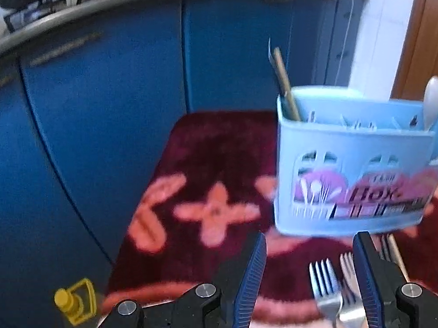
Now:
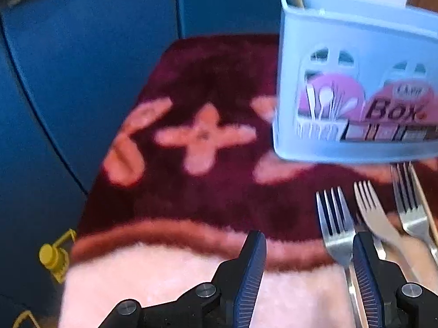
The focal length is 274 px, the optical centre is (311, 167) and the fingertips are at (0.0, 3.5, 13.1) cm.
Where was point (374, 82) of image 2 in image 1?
[354, 174]
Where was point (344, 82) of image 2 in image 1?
[330, 176]
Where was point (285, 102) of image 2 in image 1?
[283, 191]
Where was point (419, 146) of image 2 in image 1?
[399, 218]
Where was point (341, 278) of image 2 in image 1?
out of view
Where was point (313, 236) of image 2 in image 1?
[307, 297]
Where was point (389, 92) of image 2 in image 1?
[367, 181]
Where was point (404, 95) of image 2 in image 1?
[380, 182]
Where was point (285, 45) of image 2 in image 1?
[281, 149]
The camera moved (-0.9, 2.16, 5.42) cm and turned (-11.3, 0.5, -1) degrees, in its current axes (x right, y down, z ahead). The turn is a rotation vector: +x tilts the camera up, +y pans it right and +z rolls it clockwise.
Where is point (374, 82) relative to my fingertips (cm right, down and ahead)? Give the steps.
Match in image 1: (354, 174)
Lens distortion: too large to triangulate
Depth ≈ 19.6 cm
Right of the camera ≈ 4.7 cm
Down from the camera ≈ -6.4 cm
From the fingertips = (right, down, depth) − fingertips = (4.7, -6.4, 19.6) − (0.0, 3.5, 13.1) = (4.7, -9.9, 6.5) cm
Is that point where the fingertips would close? no
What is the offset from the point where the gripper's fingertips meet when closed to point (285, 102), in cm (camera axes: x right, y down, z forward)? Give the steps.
Match in image 1: (283, 191)
Lens distortion: small
With the camera's turn undone = (283, 191) rotated by (11.3, -0.5, 1) degrees = (281, 136)
Disparity in y = 136 − 102 = 34 px
Pixels from centre = 136 − 167 = -31 px
Depth = (focal length × move down − pixels from centre × move ahead) / disparity = (274 × 2.16 − (-31) × 5.42) / 34 = (591.84 − (-168.02)) / 34 = 759.86 / 34 = 22.3 cm
Right of the camera = (x − centre x) × depth / focal length = (285 − 311) × 22.3 / 274 = -2.1 cm
Down from the camera = (y − centre y) × depth / focal length = (102 − 167) × 22.3 / 274 = -5.3 cm
From the fingertips = (right, down, depth) − fingertips = (-2.1, -5.3, 22.3) − (0.0, 3.5, 13.1) = (-2.1, -8.8, 9.2) cm
Is that point where the fingertips would close? no
